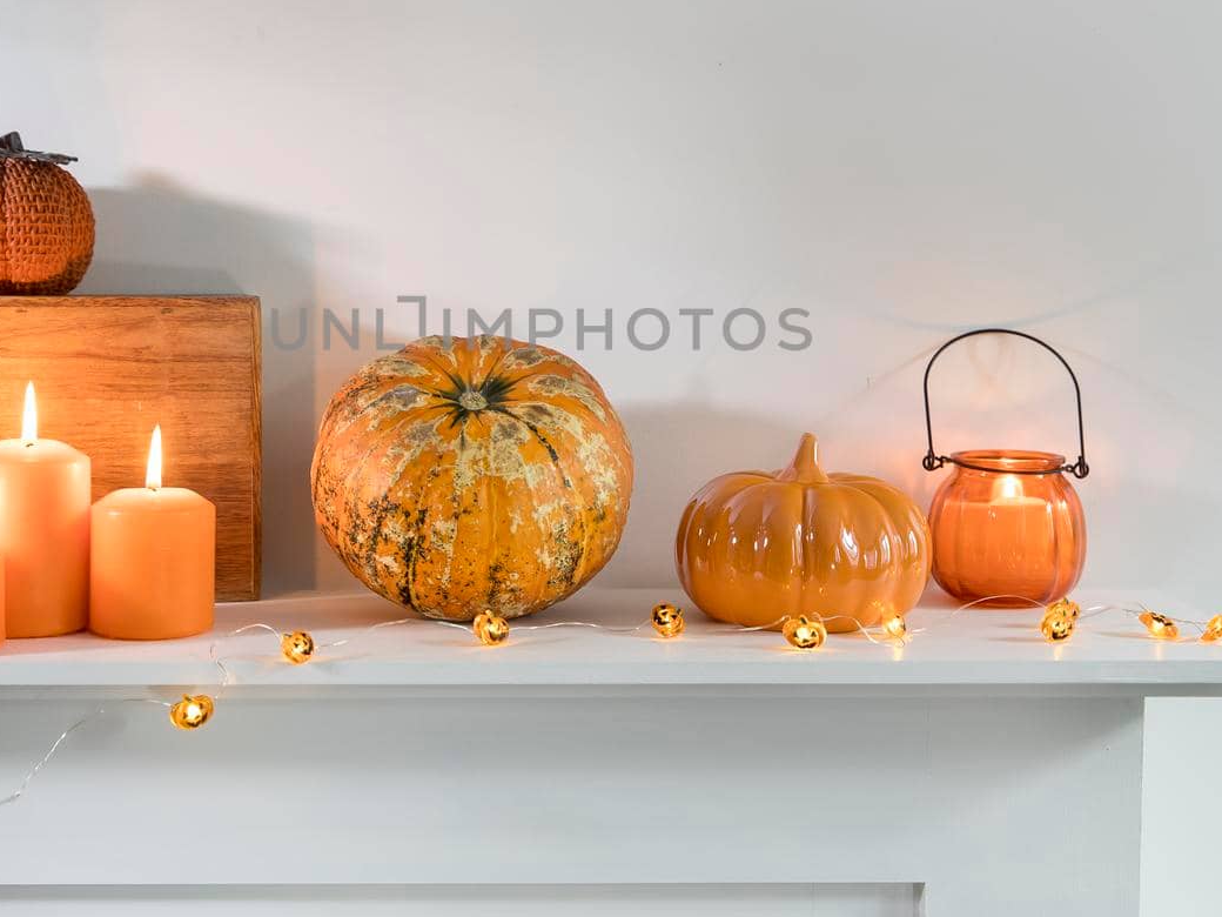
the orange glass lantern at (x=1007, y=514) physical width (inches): 4
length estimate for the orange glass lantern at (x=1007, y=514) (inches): 6
